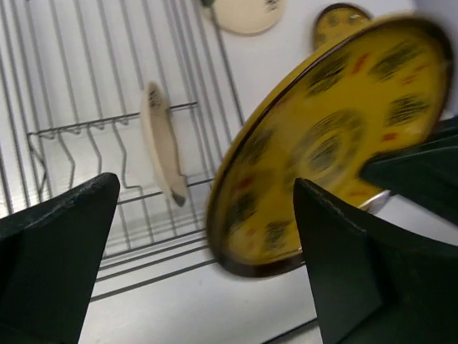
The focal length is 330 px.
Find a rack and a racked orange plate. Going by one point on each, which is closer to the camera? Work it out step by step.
Rack: at (77, 24), depth ≈ 44.9 cm
Racked orange plate: at (365, 97), depth ≈ 17.0 cm
Comparison: 17.0 < 44.9
Closer: racked orange plate
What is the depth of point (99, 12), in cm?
46.1
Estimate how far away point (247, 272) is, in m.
0.175
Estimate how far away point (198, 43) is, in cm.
49.6
